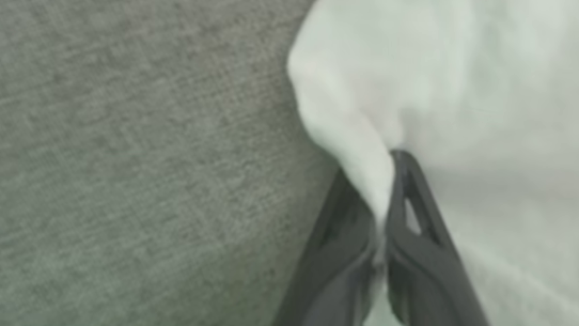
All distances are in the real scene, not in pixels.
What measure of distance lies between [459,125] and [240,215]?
0.041 metres

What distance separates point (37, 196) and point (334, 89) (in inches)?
1.94

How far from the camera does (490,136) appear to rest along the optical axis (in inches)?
3.49

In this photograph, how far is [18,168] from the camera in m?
0.085

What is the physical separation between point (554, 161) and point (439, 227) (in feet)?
0.088

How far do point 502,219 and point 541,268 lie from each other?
13mm

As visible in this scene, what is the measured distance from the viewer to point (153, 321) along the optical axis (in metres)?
0.091

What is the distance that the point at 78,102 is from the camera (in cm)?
8.4

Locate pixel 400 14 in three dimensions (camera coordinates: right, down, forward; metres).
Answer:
(0.019, -0.025, 0.086)

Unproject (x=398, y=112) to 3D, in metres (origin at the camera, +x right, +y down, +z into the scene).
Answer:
(0.019, -0.009, 0.089)

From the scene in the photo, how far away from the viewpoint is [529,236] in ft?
0.307

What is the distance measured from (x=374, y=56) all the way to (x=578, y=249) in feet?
0.177

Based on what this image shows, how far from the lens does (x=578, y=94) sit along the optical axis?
0.086 meters

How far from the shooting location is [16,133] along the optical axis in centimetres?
8.4

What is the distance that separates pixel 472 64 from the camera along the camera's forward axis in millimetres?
87

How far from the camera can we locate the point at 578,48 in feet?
0.282

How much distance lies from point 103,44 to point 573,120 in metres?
0.079

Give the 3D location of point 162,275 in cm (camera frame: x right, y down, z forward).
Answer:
(-2.0, 1.8, 9.0)
